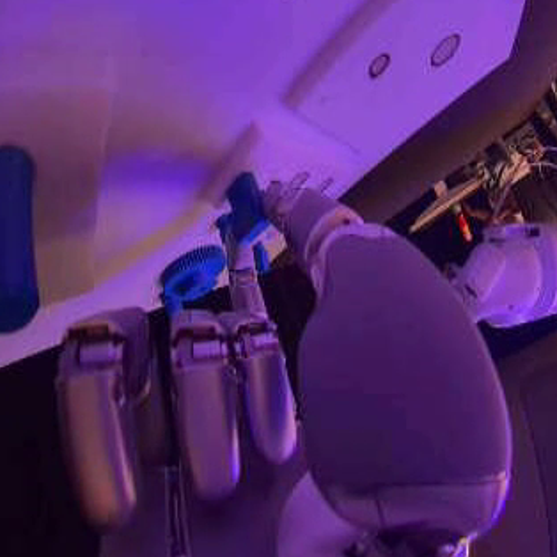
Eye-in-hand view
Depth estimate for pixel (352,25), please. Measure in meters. 0.075 meters
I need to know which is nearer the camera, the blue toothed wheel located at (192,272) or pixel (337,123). pixel (337,123)
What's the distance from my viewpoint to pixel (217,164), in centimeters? 11.9 centimeters
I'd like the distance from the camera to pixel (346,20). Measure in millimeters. 74 millimeters
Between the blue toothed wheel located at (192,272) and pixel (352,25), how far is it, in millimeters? 170 millimeters
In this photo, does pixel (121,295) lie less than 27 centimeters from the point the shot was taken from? yes
